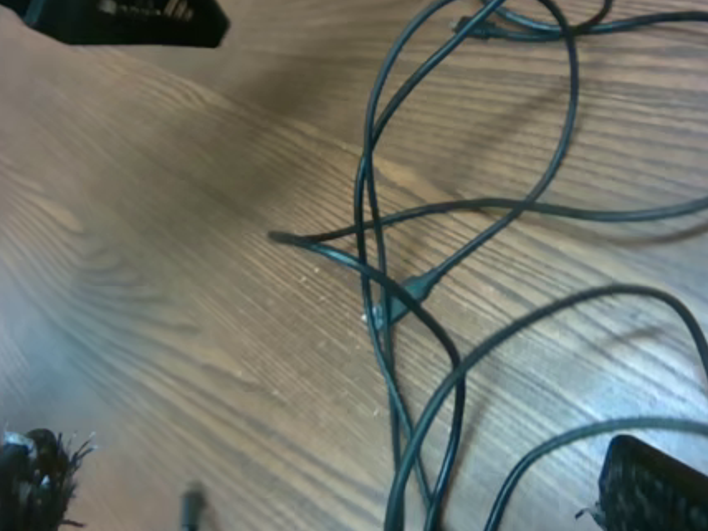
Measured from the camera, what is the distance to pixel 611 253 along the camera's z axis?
265 millimetres

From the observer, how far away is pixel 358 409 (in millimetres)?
300

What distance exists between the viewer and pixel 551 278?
0.275 meters

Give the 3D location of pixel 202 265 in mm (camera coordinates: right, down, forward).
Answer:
(-111, 0, 390)

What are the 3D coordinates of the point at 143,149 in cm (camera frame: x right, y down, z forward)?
(-18.7, -10.3, 47.1)

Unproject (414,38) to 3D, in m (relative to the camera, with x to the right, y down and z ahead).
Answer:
(0.041, -0.155, 0.367)

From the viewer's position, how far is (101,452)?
1.243ft

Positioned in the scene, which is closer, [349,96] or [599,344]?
[599,344]

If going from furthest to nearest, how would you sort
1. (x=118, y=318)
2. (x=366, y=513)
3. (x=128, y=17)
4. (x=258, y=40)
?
(x=258, y=40), (x=118, y=318), (x=366, y=513), (x=128, y=17)

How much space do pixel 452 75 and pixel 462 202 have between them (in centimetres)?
9.5

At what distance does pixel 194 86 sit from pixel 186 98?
13mm

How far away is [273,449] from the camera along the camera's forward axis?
12.46 inches

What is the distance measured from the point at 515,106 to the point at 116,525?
368 millimetres

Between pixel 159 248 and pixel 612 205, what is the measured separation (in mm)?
319

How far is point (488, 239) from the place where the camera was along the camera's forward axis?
0.297m

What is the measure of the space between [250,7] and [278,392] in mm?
336

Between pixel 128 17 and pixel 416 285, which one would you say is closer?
pixel 128 17

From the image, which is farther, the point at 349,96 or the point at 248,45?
the point at 248,45

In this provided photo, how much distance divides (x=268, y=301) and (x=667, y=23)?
0.916 ft

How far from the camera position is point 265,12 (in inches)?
17.87

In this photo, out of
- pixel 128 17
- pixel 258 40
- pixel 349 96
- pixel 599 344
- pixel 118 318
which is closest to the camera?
pixel 128 17

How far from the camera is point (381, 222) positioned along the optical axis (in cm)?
33.1

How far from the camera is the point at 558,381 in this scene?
258 mm
